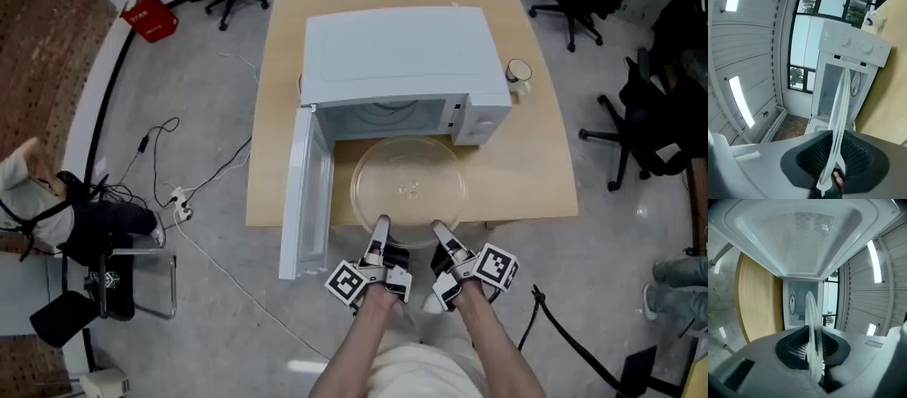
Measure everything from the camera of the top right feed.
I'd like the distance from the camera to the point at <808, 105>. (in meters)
About 3.837 meters
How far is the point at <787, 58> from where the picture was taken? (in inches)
About 129.6 inches
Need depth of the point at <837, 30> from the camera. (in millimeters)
About 191 millimeters
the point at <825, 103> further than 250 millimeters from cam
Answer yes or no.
Yes
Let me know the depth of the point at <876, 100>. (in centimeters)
About 23.7 centimeters
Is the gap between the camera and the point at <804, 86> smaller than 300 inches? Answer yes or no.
Yes
